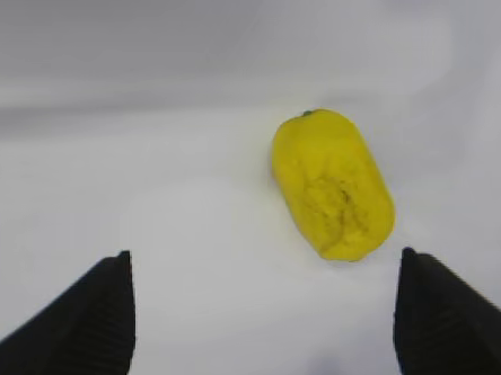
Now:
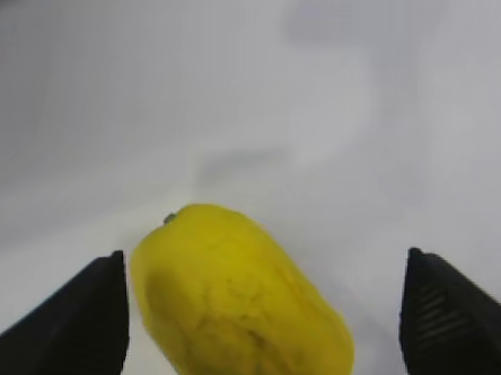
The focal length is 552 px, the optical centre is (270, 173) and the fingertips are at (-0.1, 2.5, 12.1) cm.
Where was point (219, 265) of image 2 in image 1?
[336, 148]
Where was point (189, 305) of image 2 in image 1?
[315, 165]
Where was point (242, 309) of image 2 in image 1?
[343, 176]
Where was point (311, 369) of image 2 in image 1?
[370, 223]
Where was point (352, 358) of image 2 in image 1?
[392, 225]
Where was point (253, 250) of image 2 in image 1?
[356, 146]
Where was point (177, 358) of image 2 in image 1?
[296, 194]
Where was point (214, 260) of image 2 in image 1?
[334, 144]
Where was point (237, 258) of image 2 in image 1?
[347, 147]
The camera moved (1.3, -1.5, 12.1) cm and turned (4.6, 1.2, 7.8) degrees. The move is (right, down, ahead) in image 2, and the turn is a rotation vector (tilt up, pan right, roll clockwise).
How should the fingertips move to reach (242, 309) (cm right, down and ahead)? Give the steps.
Same point in image 1: (343, 176)
Lens distortion: small
Without the rotation = (343, 176) rotated by (-4.6, -1.2, -7.8) degrees = (334, 211)
Parallax in y = 211 − 309 = -98 px
Pixels from centre = 211 − 173 = 38 px
Depth = (focal length × move down − pixels from centre × move ahead) ÷ parallax = (552 × (-1.5) − 38 × 12.1) ÷ (-98) = (-828 − 459.8) ÷ (-98) = -1287.8 ÷ (-98) = 13.1 cm
Right of the camera = (x − centre x) × depth ÷ focal length = (242 − 270) × 13.1 ÷ 552 = -0.7 cm
Down from the camera = (y − centre y) × depth ÷ focal length = (309 − 173) × 13.1 ÷ 552 = 3.2 cm
Offset = (right, down, depth) − fingertips = (-0.7, 3.2, 13.1) − (-0.1, 2.5, 12.1) = (-0.6, 0.7, 1.0) cm
Would the fingertips close on that exact spot? maybe
